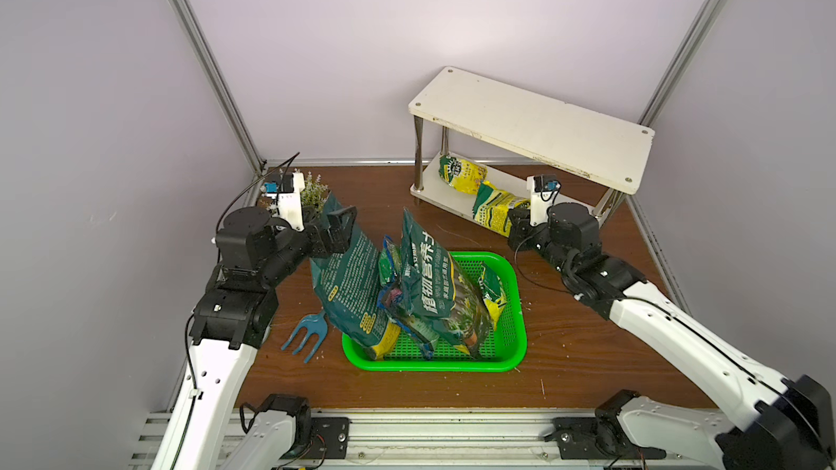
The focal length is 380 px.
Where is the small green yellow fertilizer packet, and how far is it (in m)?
(492, 287), 0.849 m
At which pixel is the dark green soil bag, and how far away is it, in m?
(349, 282), 0.726 m
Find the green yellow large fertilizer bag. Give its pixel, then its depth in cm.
(435, 285), 72.6 cm
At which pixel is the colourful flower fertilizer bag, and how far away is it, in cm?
(390, 268), 78.2 cm
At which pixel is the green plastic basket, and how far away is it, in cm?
(405, 353), 85.4 cm
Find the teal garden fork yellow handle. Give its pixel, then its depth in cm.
(309, 323), 89.0 cm
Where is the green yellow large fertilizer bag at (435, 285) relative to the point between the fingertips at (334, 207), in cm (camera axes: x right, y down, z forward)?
18.4, 14.9, 3.7
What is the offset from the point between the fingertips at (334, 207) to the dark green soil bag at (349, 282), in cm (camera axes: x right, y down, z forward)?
2.0, 14.2, 3.7
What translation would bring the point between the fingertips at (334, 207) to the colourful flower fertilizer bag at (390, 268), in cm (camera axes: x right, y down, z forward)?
9.5, 12.6, 9.3
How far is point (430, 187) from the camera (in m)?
1.083
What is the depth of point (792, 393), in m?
0.407
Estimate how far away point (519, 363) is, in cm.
75.4
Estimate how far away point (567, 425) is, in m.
0.759
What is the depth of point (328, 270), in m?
0.695
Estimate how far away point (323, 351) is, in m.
0.860
